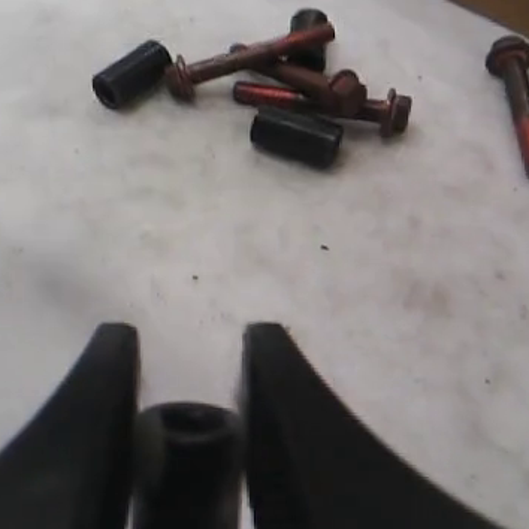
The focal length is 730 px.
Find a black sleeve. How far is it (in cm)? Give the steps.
Position in the image: (186, 447)
Edges: (134, 482), (241, 487)
Apparent size = √((241 - 134)² + (487 - 482)²) = 107 px
Physical size ≈ 1.5 cm
Distance = focal length × physical size / apparent size = 730 × 1.5 / 107 = 10.2 cm
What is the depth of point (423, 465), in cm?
21.2
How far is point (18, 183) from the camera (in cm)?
28.6
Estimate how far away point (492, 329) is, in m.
0.242
